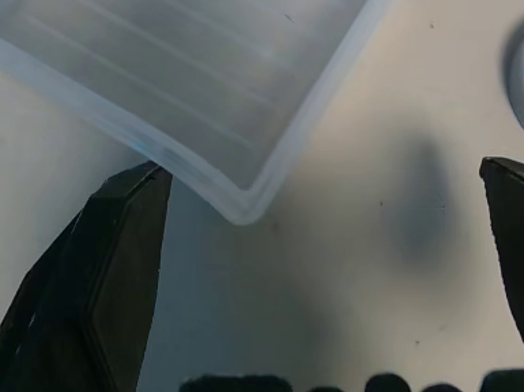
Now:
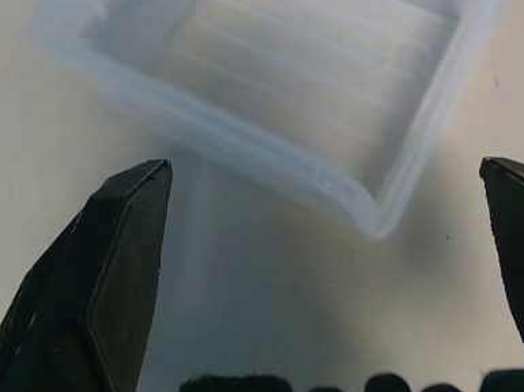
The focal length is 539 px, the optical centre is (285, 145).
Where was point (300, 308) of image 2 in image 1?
[217, 291]
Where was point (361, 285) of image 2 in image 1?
[286, 260]
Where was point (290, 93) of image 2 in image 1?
[201, 43]
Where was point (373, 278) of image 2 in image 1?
[299, 252]
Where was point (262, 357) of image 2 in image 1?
[175, 349]
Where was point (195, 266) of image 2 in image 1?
hidden
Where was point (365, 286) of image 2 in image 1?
[290, 262]
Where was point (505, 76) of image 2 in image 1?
[441, 20]
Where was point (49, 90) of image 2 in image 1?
out of view
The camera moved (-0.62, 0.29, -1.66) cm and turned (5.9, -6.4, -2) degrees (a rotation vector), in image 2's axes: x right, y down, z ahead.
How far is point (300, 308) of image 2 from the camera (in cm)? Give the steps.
Same point in image 1: (217, 291)
Lens distortion: small
Without the rotation = (217, 291) rotated by (-5.9, 6.4, 2) degrees = (270, 350)
Shift in y = 350 − 308 = 42 px
Pixels from centre = 350 − 145 = 205 px
Depth = (focal length × move down − pixels from centre × move ahead) ÷ shift = (539 × 0.29 − 205 × (-1.66)) ÷ 42 = (156.31 − (-340.3)) ÷ 42 = 496.61 ÷ 42 = 11.8 cm
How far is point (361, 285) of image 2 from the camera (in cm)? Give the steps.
Same point in image 1: (286, 260)
Lens distortion: small
Without the rotation = (286, 260) rotated by (-5.9, 6.4, 2) degrees = (342, 322)
Shift in y = 322 − 285 = 37 px
Pixels from centre = 322 − 145 = 177 px
Depth = (focal length × move down − pixels from centre × move ahead) ÷ shift = (539 × 0.29 − 177 × (-1.66)) ÷ 37 = (156.31 − (-293.82)) ÷ 37 = 450.13 ÷ 37 = 12.2 cm
